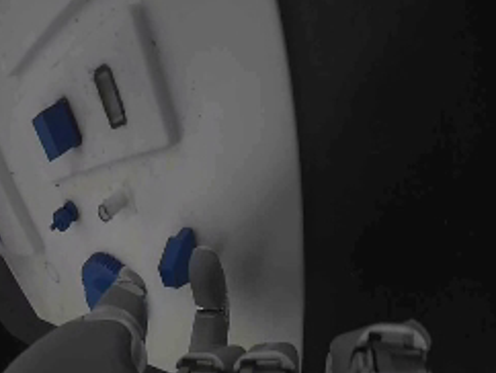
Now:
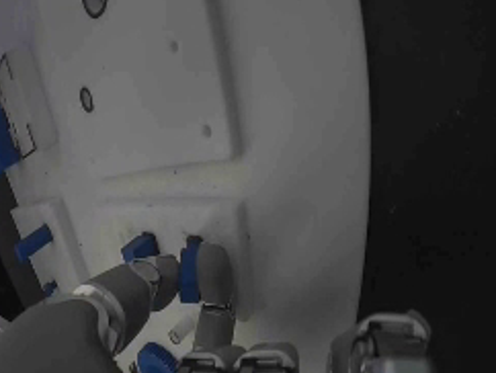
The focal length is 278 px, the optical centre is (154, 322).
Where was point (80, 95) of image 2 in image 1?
out of view
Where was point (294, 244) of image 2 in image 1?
[205, 26]
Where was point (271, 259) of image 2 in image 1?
[186, 58]
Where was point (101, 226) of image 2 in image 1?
[21, 127]
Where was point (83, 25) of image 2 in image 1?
out of view
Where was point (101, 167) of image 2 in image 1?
[12, 57]
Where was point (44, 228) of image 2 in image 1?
out of view
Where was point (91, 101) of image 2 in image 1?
out of view
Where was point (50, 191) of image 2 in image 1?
out of view
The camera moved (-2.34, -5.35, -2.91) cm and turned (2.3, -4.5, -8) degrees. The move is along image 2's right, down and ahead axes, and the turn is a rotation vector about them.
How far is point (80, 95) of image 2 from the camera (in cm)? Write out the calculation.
In image 1: out of view, so can't triangulate
Depth by eye ≈ 14.3 cm
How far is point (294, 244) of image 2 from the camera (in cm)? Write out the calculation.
In image 1: (205, 26)
Lens distortion: too large to triangulate
Depth by eye ≈ 10.9 cm
